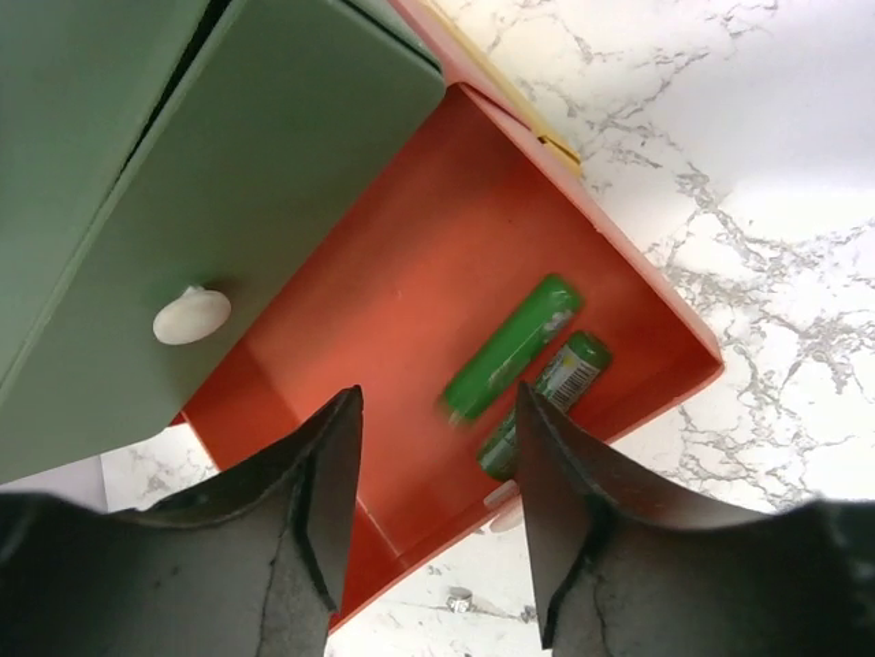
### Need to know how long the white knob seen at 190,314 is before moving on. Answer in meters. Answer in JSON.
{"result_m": 0.022}

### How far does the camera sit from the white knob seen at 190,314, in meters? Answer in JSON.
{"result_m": 0.148}

